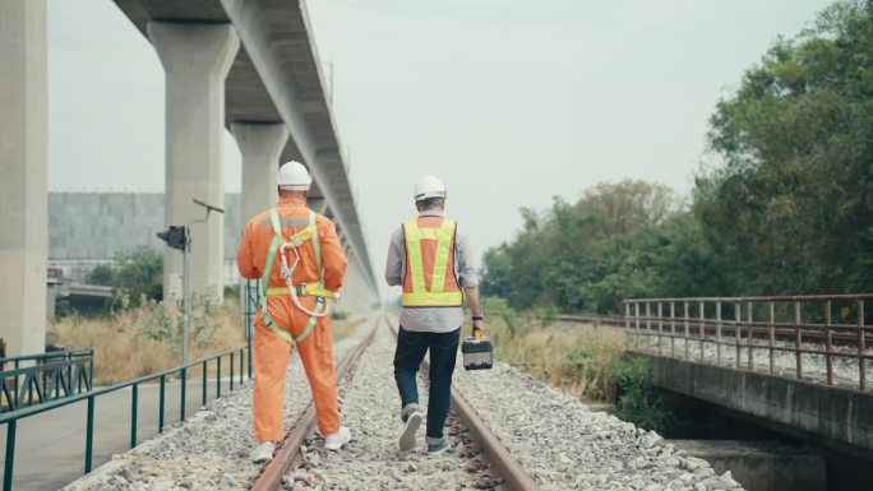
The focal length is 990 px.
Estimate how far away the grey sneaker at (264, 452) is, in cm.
760.5
